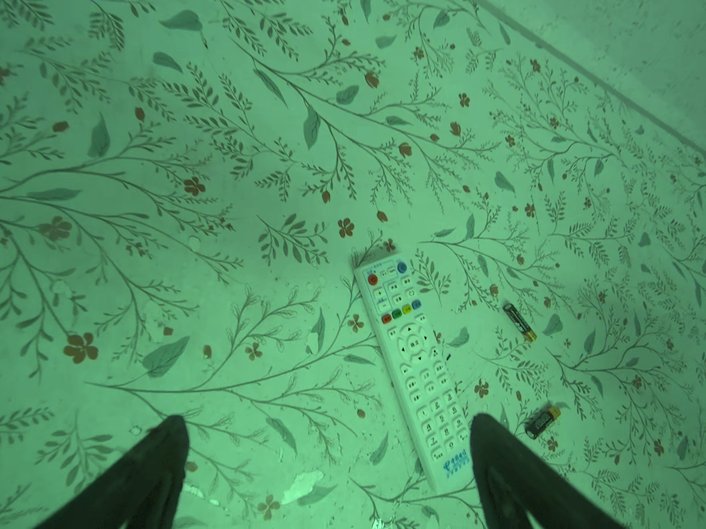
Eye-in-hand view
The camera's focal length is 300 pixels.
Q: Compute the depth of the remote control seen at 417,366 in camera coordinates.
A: The photo places the remote control seen at 417,366 at a depth of 25.4 cm.
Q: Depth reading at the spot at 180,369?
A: Relative to the camera, the spot at 180,369 sits at a depth of 20.1 cm.
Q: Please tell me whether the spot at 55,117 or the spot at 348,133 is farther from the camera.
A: In terms of distance to the camera, between the spot at 55,117 and the spot at 348,133 the larger belongs to the spot at 348,133.
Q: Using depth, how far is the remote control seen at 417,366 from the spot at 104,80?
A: The distance of the remote control seen at 417,366 from the spot at 104,80 is about 32.1 cm.
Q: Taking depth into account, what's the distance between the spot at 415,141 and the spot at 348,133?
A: The straight-line distance between the spot at 415,141 and the spot at 348,133 is 7.6 cm.
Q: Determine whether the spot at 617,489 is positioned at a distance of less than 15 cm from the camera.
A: nope
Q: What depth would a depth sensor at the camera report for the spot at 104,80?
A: Along the camera's viewing axis, the spot at 104,80 is 20.6 cm out.
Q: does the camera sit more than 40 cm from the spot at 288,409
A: nope
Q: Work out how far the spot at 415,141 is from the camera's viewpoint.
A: Relative to the camera, the spot at 415,141 sits at a depth of 31.2 cm.
